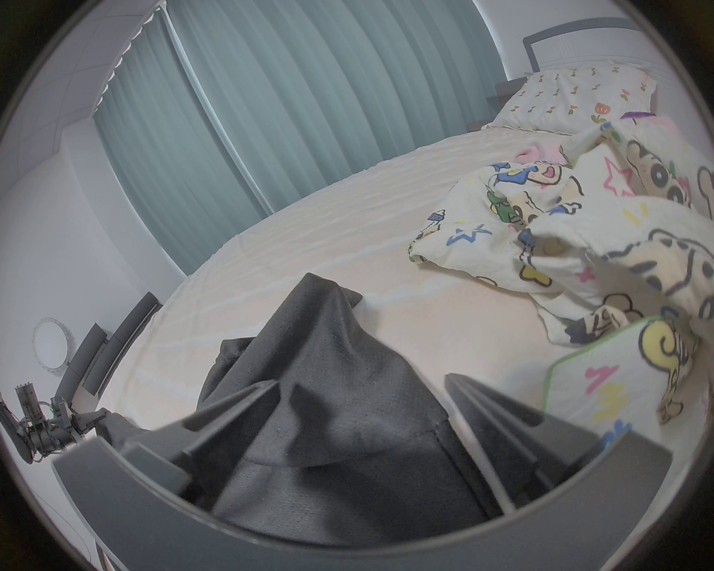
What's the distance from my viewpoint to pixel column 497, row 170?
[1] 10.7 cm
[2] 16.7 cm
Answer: 2
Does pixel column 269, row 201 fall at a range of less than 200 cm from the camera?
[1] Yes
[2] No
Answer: 1
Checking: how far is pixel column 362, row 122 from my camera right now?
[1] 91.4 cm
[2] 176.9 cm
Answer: 1
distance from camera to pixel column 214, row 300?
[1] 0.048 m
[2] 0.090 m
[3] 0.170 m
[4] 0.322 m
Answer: 4
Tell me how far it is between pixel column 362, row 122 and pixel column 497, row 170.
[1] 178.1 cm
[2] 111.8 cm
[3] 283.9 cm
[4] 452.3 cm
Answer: 2
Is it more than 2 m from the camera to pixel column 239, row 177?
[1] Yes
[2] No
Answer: 2
